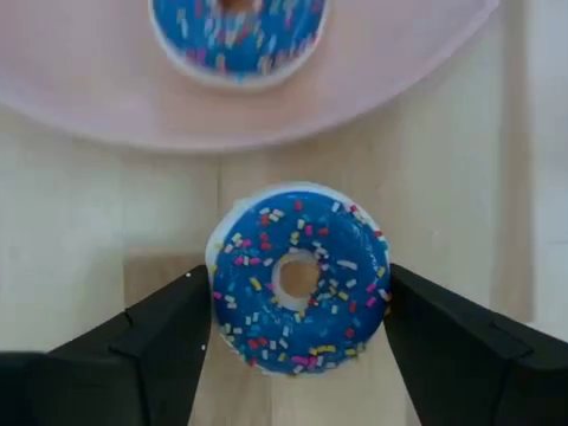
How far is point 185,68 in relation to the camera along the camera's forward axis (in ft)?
0.31

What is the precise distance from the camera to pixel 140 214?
0.11m

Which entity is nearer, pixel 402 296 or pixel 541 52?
pixel 402 296

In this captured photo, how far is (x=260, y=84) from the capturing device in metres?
0.10

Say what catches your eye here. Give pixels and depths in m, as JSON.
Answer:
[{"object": "blue sprinkled donut", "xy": [297, 281], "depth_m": 0.095}]

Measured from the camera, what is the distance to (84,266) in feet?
0.35

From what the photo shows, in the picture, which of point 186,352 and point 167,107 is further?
point 167,107

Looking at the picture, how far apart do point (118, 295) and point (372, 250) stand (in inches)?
2.86

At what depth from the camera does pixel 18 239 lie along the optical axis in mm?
106

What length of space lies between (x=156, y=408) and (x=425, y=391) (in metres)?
0.06

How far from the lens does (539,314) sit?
11.8 centimetres

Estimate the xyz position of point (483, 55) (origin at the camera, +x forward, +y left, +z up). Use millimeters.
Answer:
(116, -59, 47)

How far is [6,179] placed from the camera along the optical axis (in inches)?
4.18

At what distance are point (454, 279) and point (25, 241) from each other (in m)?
0.13

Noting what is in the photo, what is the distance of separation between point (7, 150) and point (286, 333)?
0.09 meters

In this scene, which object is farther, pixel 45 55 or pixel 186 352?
pixel 45 55

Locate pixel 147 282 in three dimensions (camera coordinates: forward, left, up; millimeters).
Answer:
(109, 40, -20)

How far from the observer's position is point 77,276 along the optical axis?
0.11 m
